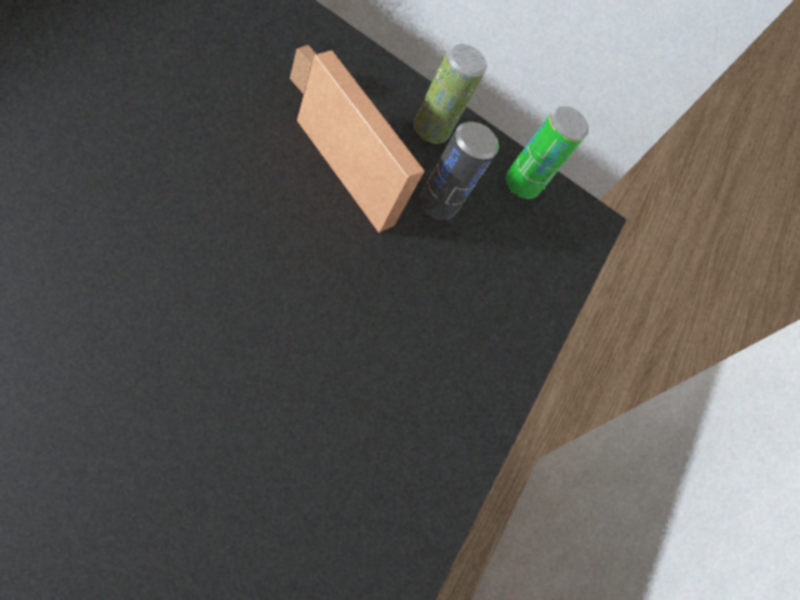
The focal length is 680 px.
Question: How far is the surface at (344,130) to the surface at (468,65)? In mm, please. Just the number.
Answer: 171

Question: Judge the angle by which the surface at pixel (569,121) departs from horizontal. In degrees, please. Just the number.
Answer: 0

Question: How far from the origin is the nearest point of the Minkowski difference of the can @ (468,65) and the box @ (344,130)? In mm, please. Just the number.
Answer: 117

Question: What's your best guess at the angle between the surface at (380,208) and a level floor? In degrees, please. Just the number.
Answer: 90

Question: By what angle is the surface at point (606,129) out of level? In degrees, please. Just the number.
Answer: 90

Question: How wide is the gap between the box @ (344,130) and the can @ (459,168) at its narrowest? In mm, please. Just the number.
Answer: 47

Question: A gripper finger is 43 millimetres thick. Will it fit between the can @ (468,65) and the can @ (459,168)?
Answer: yes

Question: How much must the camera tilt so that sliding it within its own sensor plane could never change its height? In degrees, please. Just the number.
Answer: 33

